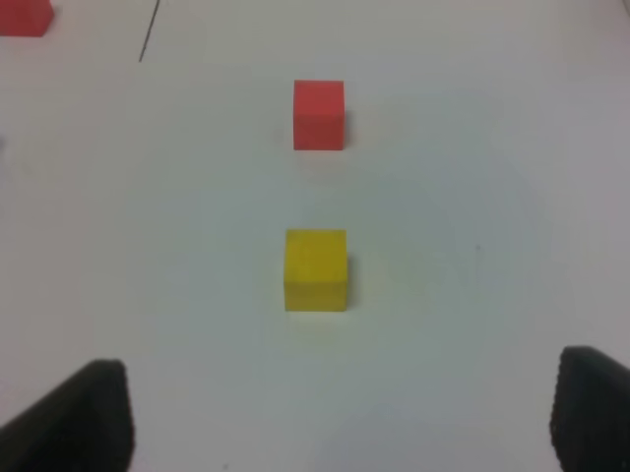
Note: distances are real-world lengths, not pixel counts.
The segment joining the spot at (x=600, y=245) and the spot at (x=413, y=301) has a length of 14.6 centimetres.
The 3D distance between the spot at (x=318, y=174) and the spot at (x=11, y=192) comes to 23.4 centimetres.
The segment joining the spot at (x=485, y=215) and the spot at (x=28, y=343) has a length of 32.7 centimetres.
In camera coordinates, the spot at (x=413, y=301) has a depth of 40.4 centimetres.
The difference in camera distance, the spot at (x=318, y=174) minus the spot at (x=539, y=338), is 8.7 centimetres.
When the spot at (x=28, y=343) and the spot at (x=485, y=215) are compared by camera distance, the farther is the spot at (x=485, y=215).
The scene depth at the spot at (x=11, y=192) is 46.0 centimetres.
